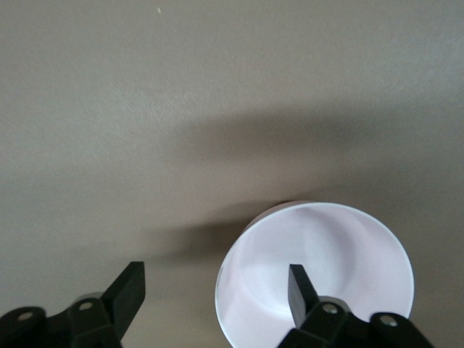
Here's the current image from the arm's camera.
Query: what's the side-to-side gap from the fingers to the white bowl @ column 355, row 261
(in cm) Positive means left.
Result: -9.8
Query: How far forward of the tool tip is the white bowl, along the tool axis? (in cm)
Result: 3.9
